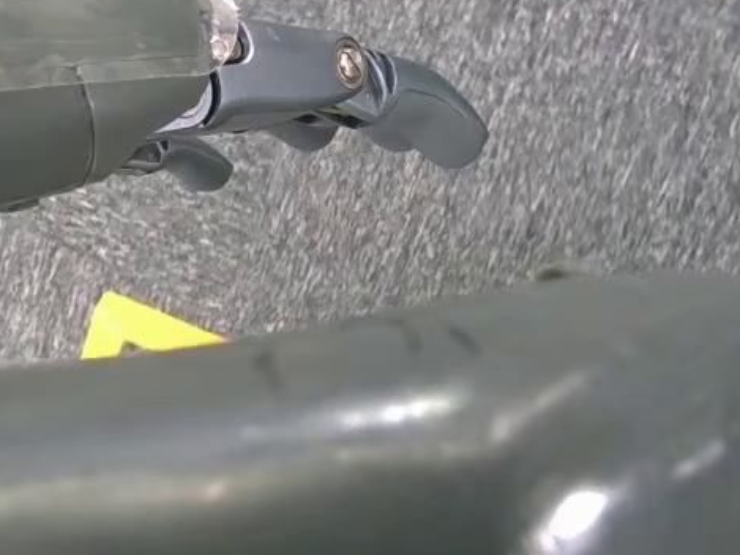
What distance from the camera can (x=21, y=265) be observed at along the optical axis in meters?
0.292

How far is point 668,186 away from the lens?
0.220 metres

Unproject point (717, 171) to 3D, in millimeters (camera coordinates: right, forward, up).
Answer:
(105, 217, 32)

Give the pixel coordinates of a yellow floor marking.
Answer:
(134, 328)

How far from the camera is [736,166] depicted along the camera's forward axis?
0.706ft

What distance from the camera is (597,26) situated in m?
0.221

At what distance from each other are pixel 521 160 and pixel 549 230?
25 millimetres

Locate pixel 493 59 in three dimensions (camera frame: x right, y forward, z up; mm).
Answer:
(40, 230, 72)

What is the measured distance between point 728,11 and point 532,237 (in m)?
0.085

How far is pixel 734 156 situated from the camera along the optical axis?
0.215 m

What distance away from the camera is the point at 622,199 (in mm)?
224

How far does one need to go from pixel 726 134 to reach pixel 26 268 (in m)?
0.274

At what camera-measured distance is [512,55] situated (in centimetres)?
22.8

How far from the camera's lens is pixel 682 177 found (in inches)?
8.63
